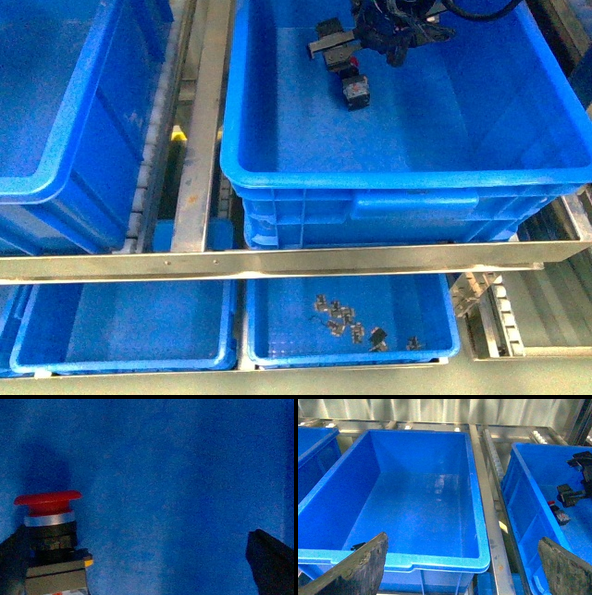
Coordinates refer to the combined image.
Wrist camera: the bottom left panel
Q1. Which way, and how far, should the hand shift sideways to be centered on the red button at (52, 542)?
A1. left: 1.6 inches

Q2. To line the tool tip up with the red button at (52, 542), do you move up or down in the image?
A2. down

